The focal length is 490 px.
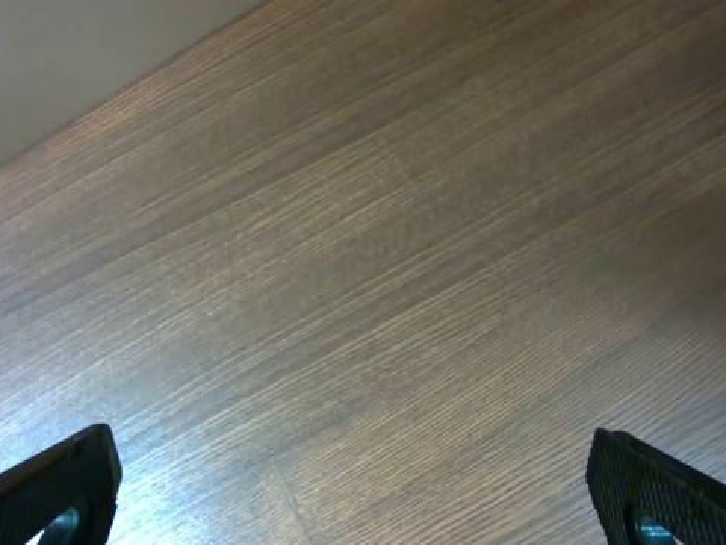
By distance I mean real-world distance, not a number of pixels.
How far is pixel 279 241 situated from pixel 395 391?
0.126 m

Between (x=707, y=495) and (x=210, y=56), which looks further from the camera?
(x=210, y=56)

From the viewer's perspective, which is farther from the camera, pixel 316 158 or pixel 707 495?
pixel 316 158

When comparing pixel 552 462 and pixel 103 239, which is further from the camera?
pixel 103 239

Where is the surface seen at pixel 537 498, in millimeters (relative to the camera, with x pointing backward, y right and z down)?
(-287, 103, 133)

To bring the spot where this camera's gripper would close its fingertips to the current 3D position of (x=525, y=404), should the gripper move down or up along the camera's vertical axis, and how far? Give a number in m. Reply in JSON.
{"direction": "down", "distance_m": 0.046}

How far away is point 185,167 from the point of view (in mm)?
354

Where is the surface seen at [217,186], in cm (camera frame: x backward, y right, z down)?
(-34.8, -10.3, -6.1)

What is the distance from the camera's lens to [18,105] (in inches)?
12.90

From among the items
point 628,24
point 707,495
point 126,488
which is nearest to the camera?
point 707,495

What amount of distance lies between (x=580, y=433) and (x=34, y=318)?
368 millimetres

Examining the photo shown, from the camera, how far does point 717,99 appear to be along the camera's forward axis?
328mm

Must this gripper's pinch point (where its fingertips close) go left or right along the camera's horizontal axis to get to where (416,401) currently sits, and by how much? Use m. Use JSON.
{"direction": "right", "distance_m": 0.033}

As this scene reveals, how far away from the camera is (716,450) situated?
28.3cm

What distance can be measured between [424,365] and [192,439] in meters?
0.155

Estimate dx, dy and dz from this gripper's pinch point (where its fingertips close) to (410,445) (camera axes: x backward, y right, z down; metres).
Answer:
(-0.205, 0.029, 0.071)

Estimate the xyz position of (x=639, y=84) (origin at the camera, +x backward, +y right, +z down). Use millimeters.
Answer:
(-336, 192, -131)

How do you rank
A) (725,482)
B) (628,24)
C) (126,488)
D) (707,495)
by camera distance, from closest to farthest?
(707,495), (725,482), (126,488), (628,24)

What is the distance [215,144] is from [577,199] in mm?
254

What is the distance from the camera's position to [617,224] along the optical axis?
316mm

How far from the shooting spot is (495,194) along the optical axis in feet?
1.078

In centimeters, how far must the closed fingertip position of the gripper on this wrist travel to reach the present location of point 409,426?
21.8

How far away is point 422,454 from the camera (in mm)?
298

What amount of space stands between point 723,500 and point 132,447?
0.329 meters

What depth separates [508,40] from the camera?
0.352m

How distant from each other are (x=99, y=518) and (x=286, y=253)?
0.253m

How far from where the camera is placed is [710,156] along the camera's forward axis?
0.320m
